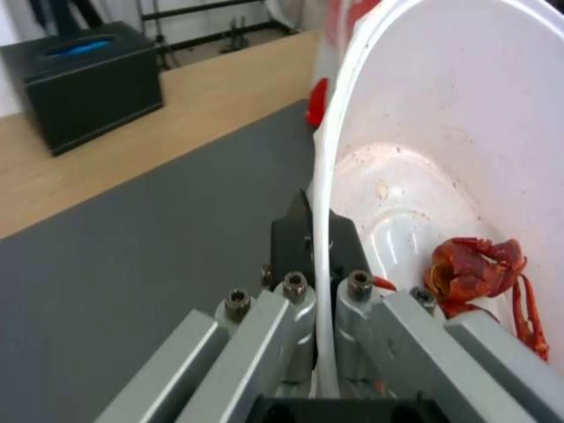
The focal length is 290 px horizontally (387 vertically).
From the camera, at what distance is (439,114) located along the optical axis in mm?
199

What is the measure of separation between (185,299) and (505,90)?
0.313 m

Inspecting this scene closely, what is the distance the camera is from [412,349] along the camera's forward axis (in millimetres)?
74

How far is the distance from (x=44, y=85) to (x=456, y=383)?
0.527 m

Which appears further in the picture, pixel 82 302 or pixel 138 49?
pixel 138 49

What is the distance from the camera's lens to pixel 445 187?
0.212m

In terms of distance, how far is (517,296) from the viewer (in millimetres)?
189

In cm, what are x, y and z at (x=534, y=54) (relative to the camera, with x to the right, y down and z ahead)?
(15.1, -7.1, 16.9)

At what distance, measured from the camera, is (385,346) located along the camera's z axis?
8.4cm

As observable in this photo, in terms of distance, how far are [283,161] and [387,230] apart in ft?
0.974

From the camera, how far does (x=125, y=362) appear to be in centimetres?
27.2

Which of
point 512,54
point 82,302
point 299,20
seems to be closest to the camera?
point 512,54

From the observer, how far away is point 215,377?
6.8 cm

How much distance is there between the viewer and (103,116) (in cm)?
47.0

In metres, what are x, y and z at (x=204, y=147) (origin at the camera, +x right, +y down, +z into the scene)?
(-0.129, -0.084, 0.480)

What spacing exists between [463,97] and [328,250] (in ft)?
0.487

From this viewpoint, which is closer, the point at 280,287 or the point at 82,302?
the point at 280,287

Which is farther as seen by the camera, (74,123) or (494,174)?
(74,123)

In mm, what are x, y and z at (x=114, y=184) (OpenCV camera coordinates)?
(-244, -31, 413)

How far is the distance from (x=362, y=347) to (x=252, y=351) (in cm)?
4.0

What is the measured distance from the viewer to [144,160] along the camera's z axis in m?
0.450

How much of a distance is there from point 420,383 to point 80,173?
491 mm

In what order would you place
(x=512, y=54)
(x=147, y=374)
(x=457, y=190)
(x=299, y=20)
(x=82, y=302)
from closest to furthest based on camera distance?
(x=147, y=374), (x=512, y=54), (x=457, y=190), (x=82, y=302), (x=299, y=20)
